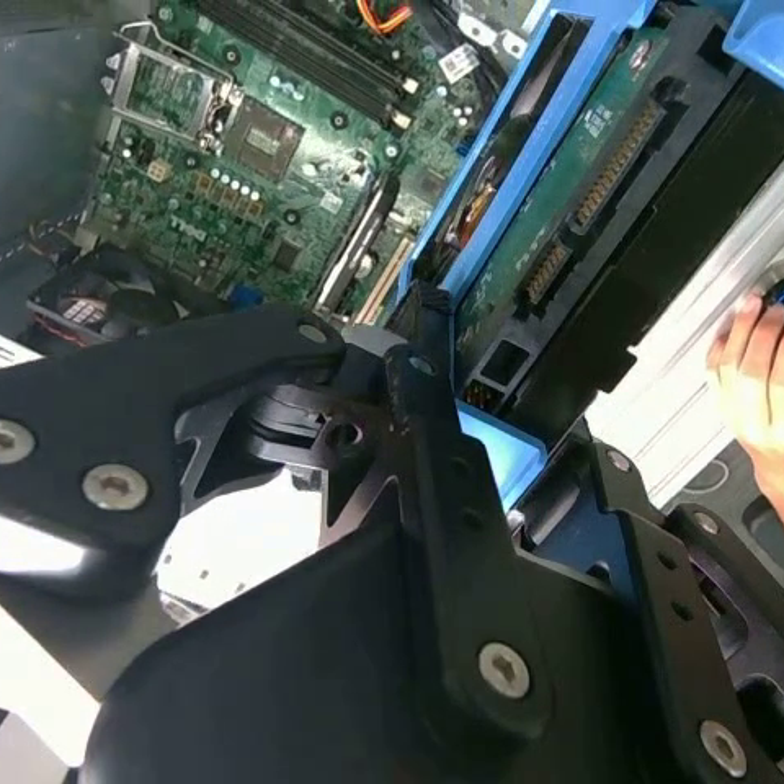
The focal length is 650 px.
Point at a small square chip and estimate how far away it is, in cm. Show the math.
Position in the image: (262, 139)
Edges: (234, 125), (292, 156)
Size in the image = √((292 − 234)² + (156 − 125)²) = 66 px
Real size ≈ 4.1 cm
Depth = focal length × real size / size in the image = 650 × 4.1 / 66 = 40.4 cm
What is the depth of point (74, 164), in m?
0.410
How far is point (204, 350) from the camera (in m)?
0.092
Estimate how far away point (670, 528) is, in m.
0.119
